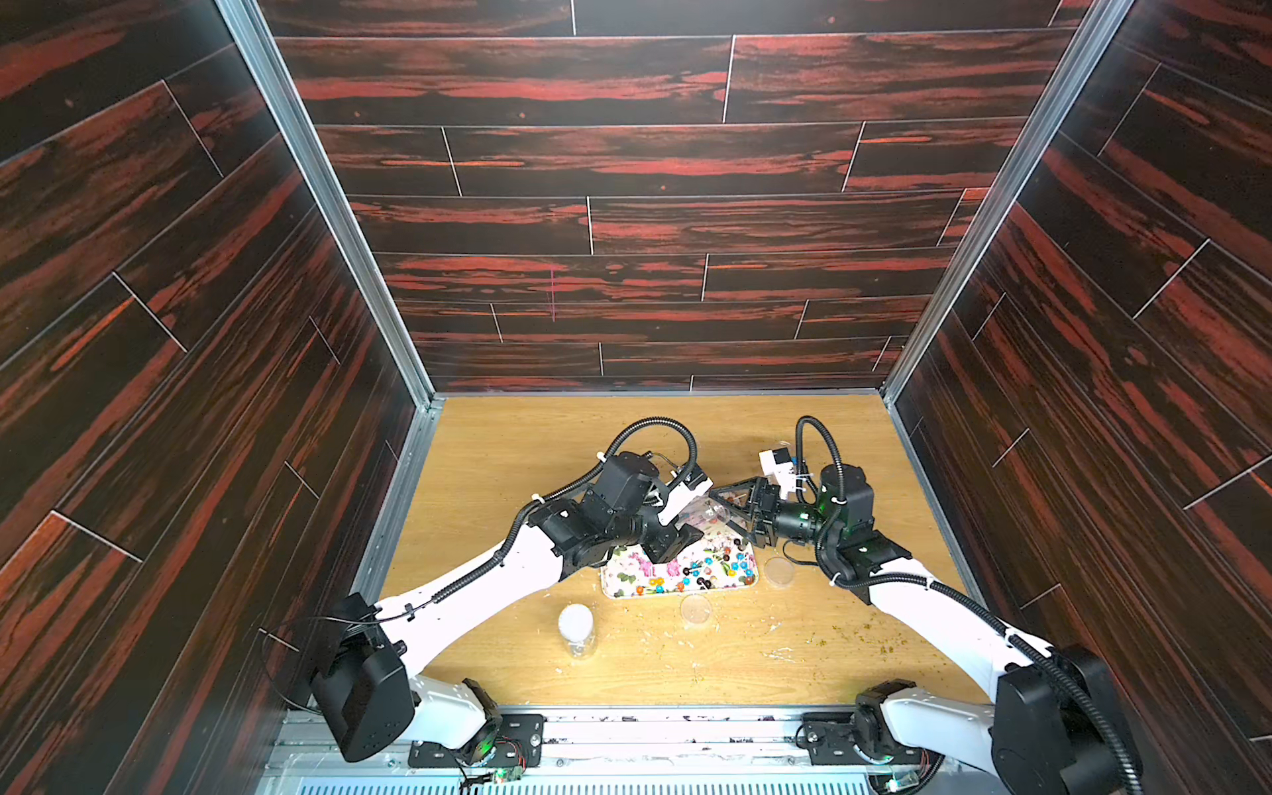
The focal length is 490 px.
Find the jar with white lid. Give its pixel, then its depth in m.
(576, 621), 0.762 m
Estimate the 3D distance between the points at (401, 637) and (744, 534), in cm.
52.4
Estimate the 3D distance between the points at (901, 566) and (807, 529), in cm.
13.4
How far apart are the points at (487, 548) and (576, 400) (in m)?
0.735
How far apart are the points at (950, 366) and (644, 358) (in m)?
0.657
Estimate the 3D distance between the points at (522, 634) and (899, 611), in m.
0.603
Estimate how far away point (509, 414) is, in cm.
119.8
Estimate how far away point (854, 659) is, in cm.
83.4
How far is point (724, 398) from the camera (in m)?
1.216
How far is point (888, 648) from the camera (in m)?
0.840
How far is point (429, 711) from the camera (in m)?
0.522
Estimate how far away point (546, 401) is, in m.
1.211
